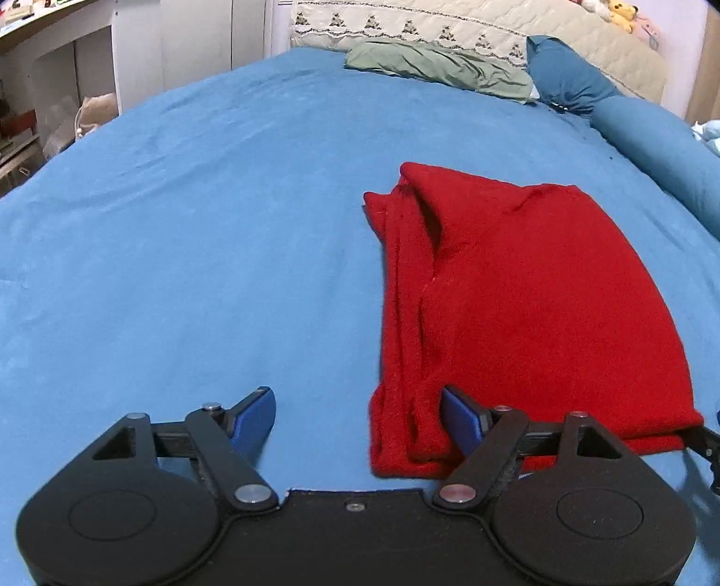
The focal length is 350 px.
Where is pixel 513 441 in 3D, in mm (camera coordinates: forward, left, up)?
(77, -40, -37)

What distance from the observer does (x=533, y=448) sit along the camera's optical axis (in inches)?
3.31

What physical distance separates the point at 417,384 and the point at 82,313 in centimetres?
18.8

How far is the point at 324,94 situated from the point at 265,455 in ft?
2.05

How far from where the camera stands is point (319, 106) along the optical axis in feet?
1.61

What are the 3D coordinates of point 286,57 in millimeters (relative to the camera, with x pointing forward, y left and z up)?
(940, 237, 788)

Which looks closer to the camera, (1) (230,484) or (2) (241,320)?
(1) (230,484)

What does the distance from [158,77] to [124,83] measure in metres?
0.15

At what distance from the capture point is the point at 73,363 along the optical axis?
0.426ft

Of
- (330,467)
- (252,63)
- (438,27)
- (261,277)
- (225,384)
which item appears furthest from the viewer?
(438,27)

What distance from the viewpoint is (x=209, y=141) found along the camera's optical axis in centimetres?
34.5

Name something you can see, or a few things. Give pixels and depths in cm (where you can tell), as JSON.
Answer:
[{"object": "green pillow", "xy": [438, 69], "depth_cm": 90.0}, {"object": "blue bedsheet", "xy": [196, 235], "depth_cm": 21.7}, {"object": "folded red knit garment", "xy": [521, 290]}, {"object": "blue pillow", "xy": [567, 78], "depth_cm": 99.6}, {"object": "long blue bolster", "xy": [674, 150]}, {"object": "quilted headboard", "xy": [452, 20]}]

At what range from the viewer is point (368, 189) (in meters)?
0.29

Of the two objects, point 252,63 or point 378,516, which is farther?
point 252,63

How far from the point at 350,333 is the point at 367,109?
1.518 ft

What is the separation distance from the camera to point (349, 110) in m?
0.49

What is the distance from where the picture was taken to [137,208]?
9.26 inches

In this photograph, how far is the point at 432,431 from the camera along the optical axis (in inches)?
4.76
